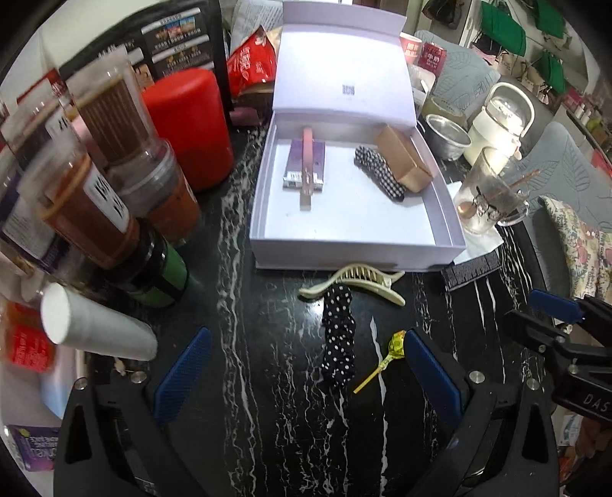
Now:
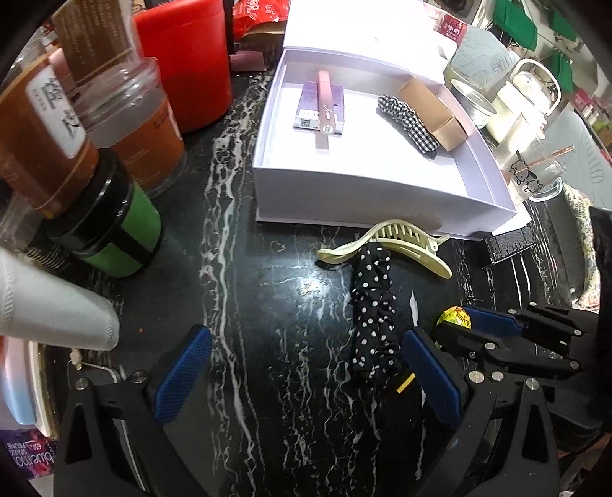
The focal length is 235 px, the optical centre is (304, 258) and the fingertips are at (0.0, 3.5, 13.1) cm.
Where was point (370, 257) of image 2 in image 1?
[334, 294]
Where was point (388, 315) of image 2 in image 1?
[346, 334]
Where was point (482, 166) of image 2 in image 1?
[442, 206]
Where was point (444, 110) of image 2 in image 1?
[408, 159]
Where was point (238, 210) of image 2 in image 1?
[242, 259]
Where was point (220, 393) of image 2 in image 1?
[231, 388]
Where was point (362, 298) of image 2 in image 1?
[329, 322]
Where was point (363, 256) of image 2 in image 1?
[329, 293]
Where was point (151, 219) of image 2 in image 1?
[180, 267]
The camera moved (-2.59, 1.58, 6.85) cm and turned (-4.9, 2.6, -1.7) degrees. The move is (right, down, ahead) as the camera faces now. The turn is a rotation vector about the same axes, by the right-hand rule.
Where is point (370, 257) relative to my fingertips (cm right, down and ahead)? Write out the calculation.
Same point in image 1: (334, 294)
Lens distortion: small
Corrected for the turn = (334, 294) rotated by (4.9, -2.6, 1.7) degrees = (322, 274)
Shift in x = 322 - 370 = -48 px
Pixels from centre = 322 - 304 = 18 px
Depth = (focal length * move right - pixels from centre * move ahead) / shift = (235 * (-2.59) - 18 * 6.85) / (-48) = (-608.65 - 123.3) / (-48) = -731.95 / (-48) = 15.2 cm
Right of the camera = (x - centre x) * depth / focal length = (370 - 304) * 15.2 / 235 = 4.3 cm
Down from the camera = (y - centre y) * depth / focal length = (257 - 258) * 15.2 / 235 = -0.1 cm
Offset = (right, down, depth) - fingertips = (4.3, -0.1, 15.2) - (0.0, 3.5, 13.1) = (4.3, -3.6, 2.1) cm
Would the fingertips close on that exact spot? no
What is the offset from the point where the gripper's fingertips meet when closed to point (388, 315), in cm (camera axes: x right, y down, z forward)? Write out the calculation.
Same point in image 1: (346, 334)
Lens distortion: small
Corrected for the turn = (346, 334) rotated by (4.9, -2.6, 1.7) degrees = (332, 313)
Shift in x = 332 - 388 = -56 px
Pixels from centre = 332 - 304 = 28 px
Depth = (focal length * move right - pixels from centre * move ahead) / shift = (235 * (-2.59) - 28 * 6.85) / (-56) = (-608.65 - 191.8) / (-56) = -800.45 / (-56) = 14.3 cm
Right of the camera ≈ 5.5 cm
Down from the camera ≈ 3.7 cm
Offset = (right, down, depth) - fingertips = (5.5, 3.7, 14.3) - (0.0, 3.5, 13.1) = (5.5, 0.2, 1.2) cm
Would the fingertips close on that exact spot? no
